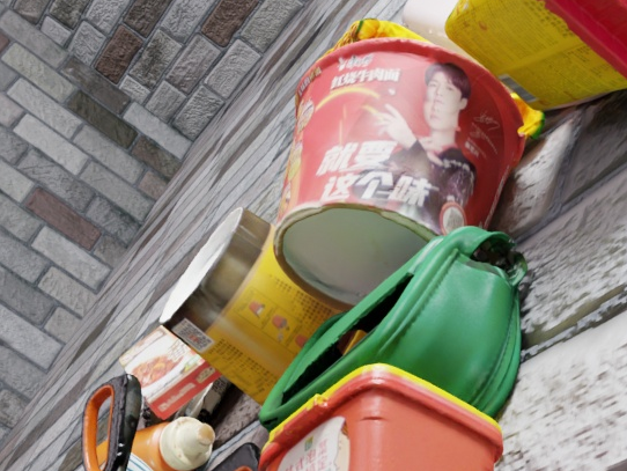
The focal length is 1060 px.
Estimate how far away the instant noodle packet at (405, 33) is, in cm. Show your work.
Endpoints: (345, 31), (544, 119)
True span ≈ 13.5 cm
Span in pixels = √((544 − 345)² + (119 − 31)²) = 218 px
Distance from the camera = focal length × true span / span in pixels = 1060 × 13.5 / 218 = 65.6 cm
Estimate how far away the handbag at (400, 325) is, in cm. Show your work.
Endpoints: (269, 393), (512, 393)
True span ≈ 11.9 cm
Span in pixels = 512 − 269 = 243 px
Distance from the camera = focal length × true span / span in pixels = 1060 × 11.9 / 243 = 51.9 cm
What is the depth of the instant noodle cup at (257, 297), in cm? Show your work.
Endpoints: (193, 258), (301, 348)
True span ≈ 9.1 cm
Span in pixels = √((301 − 193)² + (348 − 258)²) = 141 px
Distance from the camera = focal length × true span / span in pixels = 1060 × 9.1 / 141 = 68.4 cm
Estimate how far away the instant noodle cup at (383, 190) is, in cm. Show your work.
Endpoints: (358, 40), (358, 302)
True span ≈ 14.8 cm
Span in pixels = 302 − 40 = 262 px
Distance from the camera = focal length × true span / span in pixels = 1060 × 14.8 / 262 = 59.9 cm
